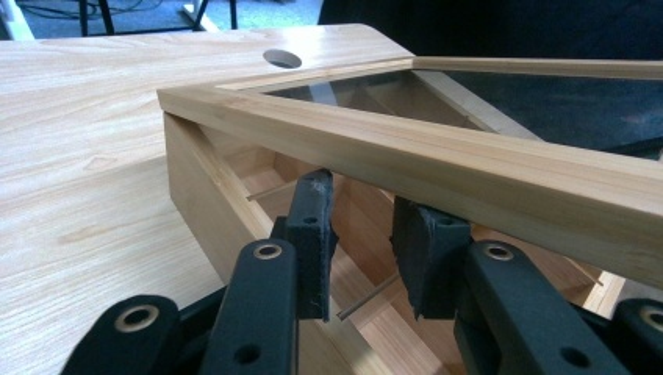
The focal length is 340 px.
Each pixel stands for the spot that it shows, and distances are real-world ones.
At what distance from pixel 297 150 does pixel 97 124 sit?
0.797ft

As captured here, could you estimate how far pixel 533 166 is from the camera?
0.234 feet

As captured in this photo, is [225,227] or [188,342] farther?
[225,227]

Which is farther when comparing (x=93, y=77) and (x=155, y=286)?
(x=93, y=77)

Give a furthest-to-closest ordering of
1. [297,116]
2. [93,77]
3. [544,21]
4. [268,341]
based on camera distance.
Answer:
[544,21] > [93,77] > [297,116] > [268,341]

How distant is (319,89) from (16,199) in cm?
21.0

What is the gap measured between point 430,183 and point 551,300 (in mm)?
34

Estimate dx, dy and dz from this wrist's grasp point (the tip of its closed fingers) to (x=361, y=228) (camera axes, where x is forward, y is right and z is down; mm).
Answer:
(105, 10, 19)

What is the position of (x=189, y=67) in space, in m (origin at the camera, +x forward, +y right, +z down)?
(0.367, -0.154, -0.130)

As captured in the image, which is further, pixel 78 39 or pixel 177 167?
pixel 78 39

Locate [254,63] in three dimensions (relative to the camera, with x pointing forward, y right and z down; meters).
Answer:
(0.411, -0.094, -0.151)

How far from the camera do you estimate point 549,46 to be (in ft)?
3.460

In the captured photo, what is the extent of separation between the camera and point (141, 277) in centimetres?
19.8

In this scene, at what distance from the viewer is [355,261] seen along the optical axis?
0.770ft

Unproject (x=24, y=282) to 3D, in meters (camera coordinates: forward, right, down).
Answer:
(0.180, -0.164, 0.050)

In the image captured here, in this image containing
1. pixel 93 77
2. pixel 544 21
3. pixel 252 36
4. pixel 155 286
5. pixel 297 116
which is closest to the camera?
pixel 297 116

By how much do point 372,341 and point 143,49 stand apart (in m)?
0.374

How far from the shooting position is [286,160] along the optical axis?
268mm

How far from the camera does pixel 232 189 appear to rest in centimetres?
16.5

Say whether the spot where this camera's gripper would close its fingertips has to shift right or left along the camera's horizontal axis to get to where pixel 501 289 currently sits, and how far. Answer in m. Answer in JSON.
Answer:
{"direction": "right", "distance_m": 0.020}

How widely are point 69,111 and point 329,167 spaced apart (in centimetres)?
27.9

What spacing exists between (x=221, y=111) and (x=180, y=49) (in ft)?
0.984

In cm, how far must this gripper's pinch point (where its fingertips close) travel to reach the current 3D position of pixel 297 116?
3.9

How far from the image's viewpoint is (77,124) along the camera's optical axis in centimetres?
26.8

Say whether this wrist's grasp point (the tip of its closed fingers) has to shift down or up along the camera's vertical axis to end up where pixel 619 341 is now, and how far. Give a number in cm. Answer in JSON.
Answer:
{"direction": "down", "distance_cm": 1.9}

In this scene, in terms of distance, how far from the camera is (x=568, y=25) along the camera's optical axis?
100.4cm

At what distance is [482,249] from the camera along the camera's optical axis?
7.1 centimetres
